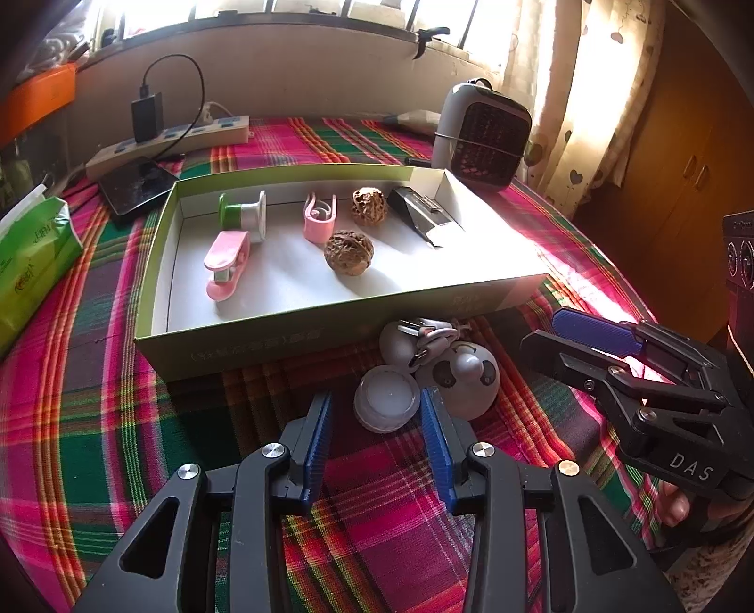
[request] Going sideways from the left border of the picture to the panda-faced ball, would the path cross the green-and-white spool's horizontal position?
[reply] yes
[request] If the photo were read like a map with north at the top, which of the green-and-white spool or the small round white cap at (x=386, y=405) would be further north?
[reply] the green-and-white spool
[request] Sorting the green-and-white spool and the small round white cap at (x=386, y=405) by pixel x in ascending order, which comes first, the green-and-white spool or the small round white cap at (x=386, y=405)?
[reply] the green-and-white spool
